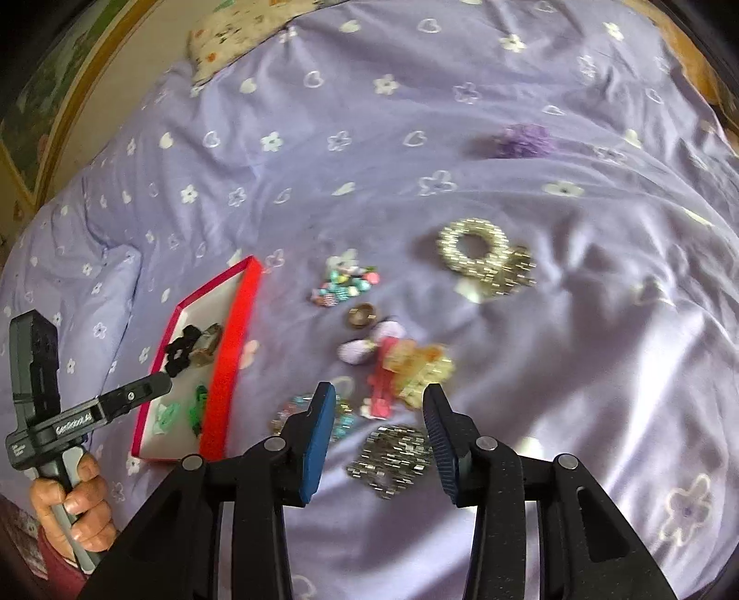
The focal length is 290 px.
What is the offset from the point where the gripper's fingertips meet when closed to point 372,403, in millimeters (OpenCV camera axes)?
(-3, 20, 50)

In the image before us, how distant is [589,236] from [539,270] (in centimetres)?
5.7

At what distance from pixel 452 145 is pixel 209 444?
45.8 centimetres

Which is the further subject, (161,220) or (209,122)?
(161,220)

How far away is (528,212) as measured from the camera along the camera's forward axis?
0.691 ft

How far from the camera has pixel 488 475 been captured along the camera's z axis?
0.210 feet

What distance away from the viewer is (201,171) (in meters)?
0.48

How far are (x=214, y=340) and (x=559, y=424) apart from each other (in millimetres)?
364

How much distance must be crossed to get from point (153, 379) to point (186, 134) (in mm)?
561

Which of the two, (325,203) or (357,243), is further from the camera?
(325,203)

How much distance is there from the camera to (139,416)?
11.52 inches

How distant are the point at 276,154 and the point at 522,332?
1.744ft

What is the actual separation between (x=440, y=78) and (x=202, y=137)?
479 mm

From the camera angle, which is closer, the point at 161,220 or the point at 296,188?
the point at 296,188

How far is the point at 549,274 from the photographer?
0.18 metres

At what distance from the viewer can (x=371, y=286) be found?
0.842 ft

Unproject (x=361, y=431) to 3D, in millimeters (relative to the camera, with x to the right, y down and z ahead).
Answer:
(-9, 75, 175)

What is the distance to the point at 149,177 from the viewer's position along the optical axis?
471 millimetres

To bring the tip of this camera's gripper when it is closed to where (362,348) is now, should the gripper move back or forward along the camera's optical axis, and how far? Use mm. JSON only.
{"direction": "forward", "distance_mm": 69}

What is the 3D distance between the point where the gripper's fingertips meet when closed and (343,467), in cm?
7.0

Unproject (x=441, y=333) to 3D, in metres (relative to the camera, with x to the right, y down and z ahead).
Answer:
(0.047, 0.012, 0.198)

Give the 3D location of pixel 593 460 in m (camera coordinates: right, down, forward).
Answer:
(0.106, 0.070, 0.094)

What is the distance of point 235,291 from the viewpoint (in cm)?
38.7

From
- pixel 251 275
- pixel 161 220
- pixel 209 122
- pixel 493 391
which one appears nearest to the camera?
pixel 493 391

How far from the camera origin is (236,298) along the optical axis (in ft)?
1.04

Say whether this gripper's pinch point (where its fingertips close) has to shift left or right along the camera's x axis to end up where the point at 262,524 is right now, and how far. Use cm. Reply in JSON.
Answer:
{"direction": "left", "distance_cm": 2.6}

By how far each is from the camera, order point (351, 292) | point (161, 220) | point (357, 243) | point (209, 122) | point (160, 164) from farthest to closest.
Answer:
point (161, 220)
point (160, 164)
point (209, 122)
point (357, 243)
point (351, 292)
